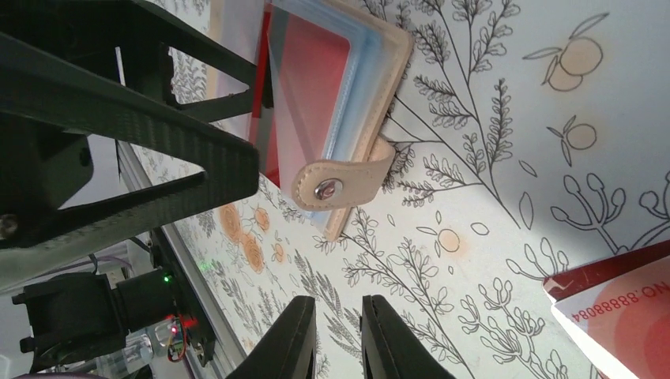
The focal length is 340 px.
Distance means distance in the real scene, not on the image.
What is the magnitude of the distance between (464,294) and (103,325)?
1.237 feet

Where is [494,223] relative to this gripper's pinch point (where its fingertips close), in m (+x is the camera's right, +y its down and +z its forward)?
(0.051, -0.024, 0.017)

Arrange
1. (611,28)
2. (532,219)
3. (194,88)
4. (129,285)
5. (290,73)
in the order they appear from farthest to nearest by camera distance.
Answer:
(129,285) > (194,88) > (290,73) > (532,219) > (611,28)

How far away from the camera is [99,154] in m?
0.585

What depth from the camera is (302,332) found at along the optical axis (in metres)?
0.071

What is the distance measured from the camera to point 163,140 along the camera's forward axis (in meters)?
0.088

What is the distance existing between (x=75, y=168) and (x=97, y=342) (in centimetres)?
30.5

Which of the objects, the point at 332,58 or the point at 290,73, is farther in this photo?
the point at 290,73

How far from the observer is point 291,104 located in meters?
0.167

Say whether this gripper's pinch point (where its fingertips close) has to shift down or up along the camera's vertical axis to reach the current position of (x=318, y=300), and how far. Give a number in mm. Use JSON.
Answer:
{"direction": "down", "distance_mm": 31}

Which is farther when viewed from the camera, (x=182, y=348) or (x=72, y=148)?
(x=182, y=348)

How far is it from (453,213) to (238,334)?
275 millimetres

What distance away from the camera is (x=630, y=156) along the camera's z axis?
0.272 feet

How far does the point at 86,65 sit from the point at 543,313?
19.1 centimetres

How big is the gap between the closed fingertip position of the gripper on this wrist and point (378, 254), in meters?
0.065

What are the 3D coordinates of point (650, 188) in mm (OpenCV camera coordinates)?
(76, -1, 81)

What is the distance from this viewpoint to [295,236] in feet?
0.685

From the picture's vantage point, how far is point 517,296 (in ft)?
0.366

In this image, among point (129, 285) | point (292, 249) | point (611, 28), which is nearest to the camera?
point (611, 28)

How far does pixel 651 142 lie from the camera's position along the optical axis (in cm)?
8.0

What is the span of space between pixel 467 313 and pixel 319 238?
88mm

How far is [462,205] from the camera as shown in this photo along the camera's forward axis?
12.0 centimetres

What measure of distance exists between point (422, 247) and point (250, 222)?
0.153m

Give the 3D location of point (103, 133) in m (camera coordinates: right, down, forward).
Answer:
(-0.057, -0.015, 0.083)

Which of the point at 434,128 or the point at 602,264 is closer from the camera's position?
the point at 602,264

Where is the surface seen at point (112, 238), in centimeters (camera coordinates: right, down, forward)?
(-6.4, 1.3, 9.6)

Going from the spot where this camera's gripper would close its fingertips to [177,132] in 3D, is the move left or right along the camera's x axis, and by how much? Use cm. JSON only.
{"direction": "left", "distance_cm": 4.3}
